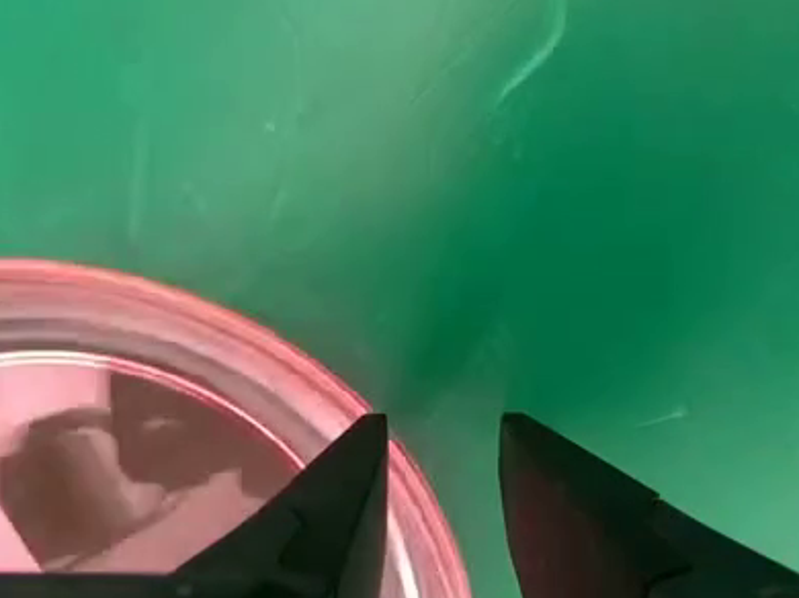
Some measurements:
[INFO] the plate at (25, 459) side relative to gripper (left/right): left
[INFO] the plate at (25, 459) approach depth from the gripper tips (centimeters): 2.0
